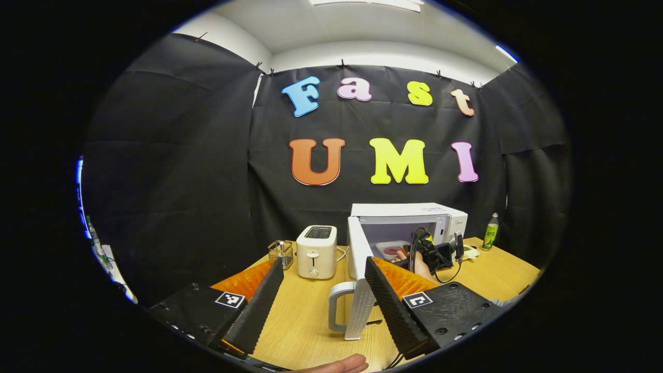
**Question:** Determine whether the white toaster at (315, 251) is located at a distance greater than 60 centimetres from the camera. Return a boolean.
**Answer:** False

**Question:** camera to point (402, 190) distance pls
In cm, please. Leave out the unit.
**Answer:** 85.4

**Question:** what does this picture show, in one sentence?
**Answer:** a gripper's view of a table with kitchen appliances, including a microwave with its door open, in front of a black curtain with colorful letters on it.

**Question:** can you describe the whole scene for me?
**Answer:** a fisheye view shows a wooden table against black curtains, with a toaster, an open white microwave and a green bottle on it. colorful letters on the curtain spell out "fast umi". two gripper jaws with orange and black parts reach in from the bottom, and a person's hands are partly in view.

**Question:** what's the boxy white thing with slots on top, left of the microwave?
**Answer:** a toaster

